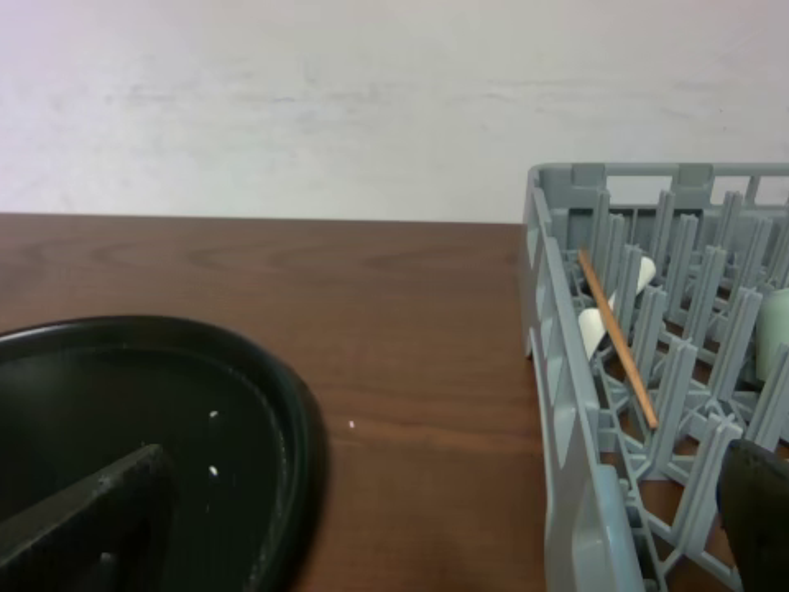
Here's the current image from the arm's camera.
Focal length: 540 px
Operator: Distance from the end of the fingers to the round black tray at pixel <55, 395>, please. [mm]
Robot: 387 millimeters
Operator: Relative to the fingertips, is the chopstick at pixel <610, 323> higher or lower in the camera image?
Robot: Higher
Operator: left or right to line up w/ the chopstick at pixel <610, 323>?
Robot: Right
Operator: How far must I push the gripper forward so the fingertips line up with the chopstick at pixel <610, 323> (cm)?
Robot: 24.9 centimeters
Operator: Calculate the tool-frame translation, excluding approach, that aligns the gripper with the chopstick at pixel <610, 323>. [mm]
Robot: Right by 109 millimeters, down by 97 millimeters
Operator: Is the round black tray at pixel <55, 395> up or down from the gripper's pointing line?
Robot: Down
